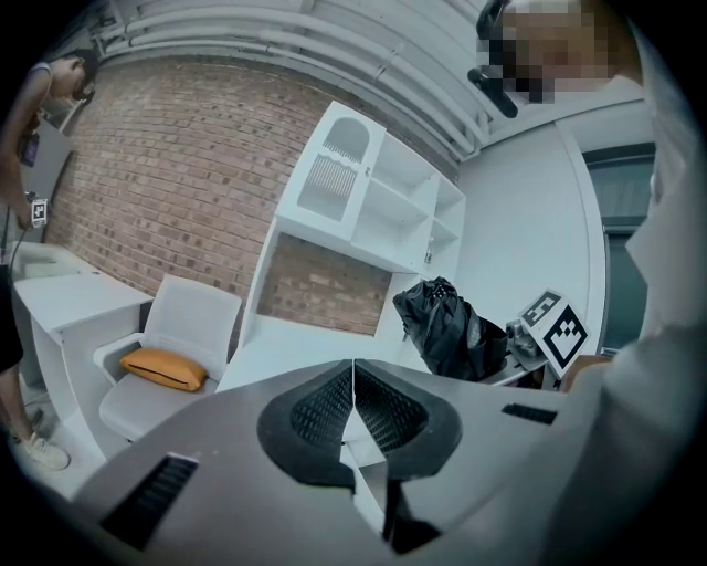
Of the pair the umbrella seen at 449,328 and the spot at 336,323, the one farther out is the spot at 336,323.
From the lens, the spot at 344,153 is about 61 cm away.
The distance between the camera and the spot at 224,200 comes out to 69 cm.
